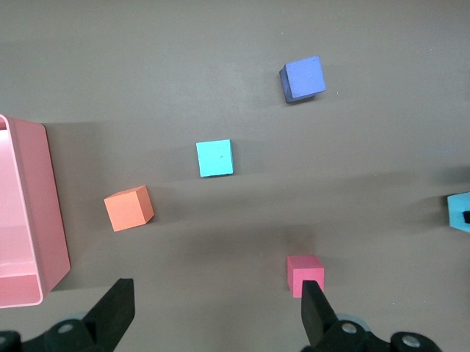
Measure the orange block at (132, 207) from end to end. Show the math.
True size ≈ 7.8 cm
Edges: (109, 214), (150, 202)
Size in pixels = √((150 − 109)² + (214 − 202)²) = 43 px
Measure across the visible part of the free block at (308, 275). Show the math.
True size ≈ 6.7 cm
Edges: (288, 277), (323, 275)
Size in pixels = √((323 − 288)² + (277 − 275)²) = 35 px
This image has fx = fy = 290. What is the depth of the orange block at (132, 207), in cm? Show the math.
Distance from the camera = focal length × true size / size in pixels = 290 × 7.8 / 43 = 52.6 cm
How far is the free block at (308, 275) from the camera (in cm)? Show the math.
Distance from the camera = focal length × true size / size in pixels = 290 × 6.7 / 35 = 55.5 cm
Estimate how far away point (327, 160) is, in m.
0.560
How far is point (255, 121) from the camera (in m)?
0.545
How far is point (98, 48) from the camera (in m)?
0.519
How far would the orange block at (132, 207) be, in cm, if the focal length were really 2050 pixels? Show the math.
Distance from the camera = focal length × true size / size in pixels = 2050 × 7.8 / 43 = 371.9 cm
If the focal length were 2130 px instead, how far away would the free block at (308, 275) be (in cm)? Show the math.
Distance from the camera = focal length × true size / size in pixels = 2130 × 6.7 / 35 = 407.7 cm
